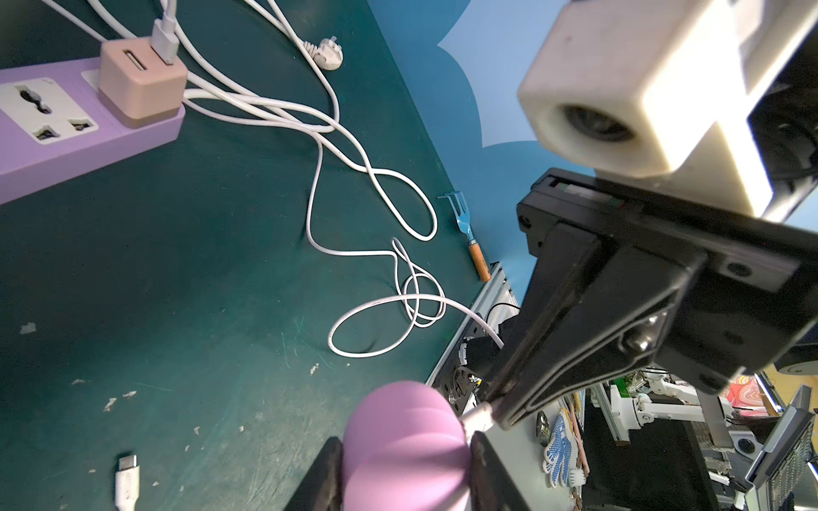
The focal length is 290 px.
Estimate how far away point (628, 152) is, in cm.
6.8
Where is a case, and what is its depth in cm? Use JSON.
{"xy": [407, 442], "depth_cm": 7.7}
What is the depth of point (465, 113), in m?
0.598
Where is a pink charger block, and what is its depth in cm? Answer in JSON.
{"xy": [139, 84], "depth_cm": 18.0}
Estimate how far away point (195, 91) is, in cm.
26.0
